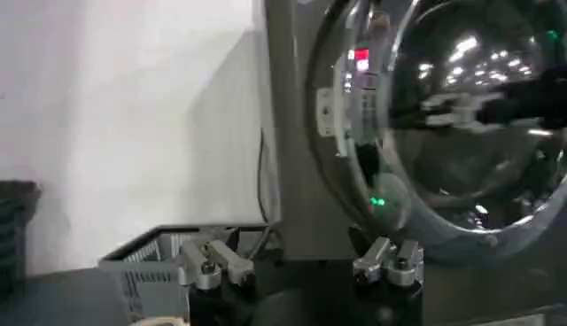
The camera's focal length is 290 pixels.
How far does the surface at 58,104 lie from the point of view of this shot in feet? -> 4.1 ft.
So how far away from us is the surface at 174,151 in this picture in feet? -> 4.2 ft.
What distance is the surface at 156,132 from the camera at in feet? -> 4.2 ft.
